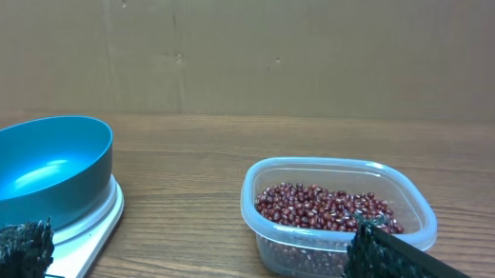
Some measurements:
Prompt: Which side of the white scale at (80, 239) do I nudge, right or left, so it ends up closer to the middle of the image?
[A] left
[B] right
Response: A

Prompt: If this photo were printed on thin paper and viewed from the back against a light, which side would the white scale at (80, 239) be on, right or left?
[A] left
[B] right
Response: B

